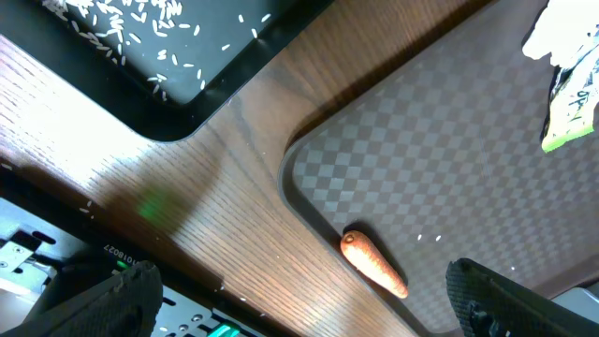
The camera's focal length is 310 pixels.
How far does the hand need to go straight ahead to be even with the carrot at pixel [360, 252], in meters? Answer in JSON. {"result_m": 0.152}
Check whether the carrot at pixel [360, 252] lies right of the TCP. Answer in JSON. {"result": true}
